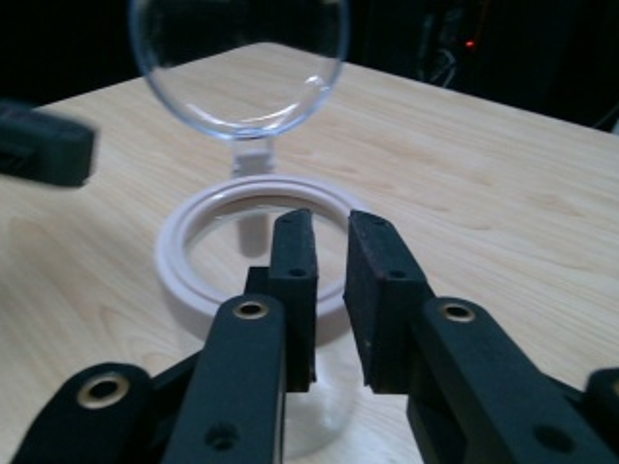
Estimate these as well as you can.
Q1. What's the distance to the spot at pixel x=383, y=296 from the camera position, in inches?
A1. approx. 3.0 in

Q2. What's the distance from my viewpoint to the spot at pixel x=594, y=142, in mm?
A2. approx. 416 mm

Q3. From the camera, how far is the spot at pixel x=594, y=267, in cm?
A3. approx. 27.6 cm

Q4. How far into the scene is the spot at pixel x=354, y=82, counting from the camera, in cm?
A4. approx. 52.9 cm

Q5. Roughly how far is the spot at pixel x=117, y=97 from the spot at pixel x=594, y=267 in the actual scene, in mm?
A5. approx. 489 mm

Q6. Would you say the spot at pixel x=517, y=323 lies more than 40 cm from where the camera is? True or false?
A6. false

